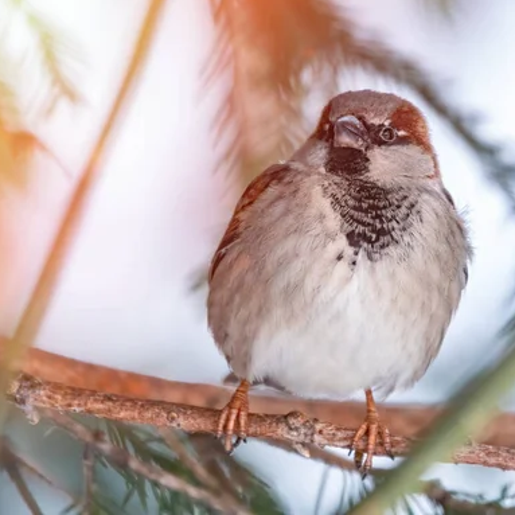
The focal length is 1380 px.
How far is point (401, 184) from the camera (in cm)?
39.4
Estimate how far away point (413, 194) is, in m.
0.394
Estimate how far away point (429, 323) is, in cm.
38.5
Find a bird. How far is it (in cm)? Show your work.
Location: (339, 266)
Endpoints: (229, 452), (401, 97)
Apparent span = √((401 - 229)² + (452 - 97)²) = 394 px
True span ≈ 11.0 cm
Depth = focal length × true span / apparent span = 1380 × 11.0 / 394 = 38.5 cm
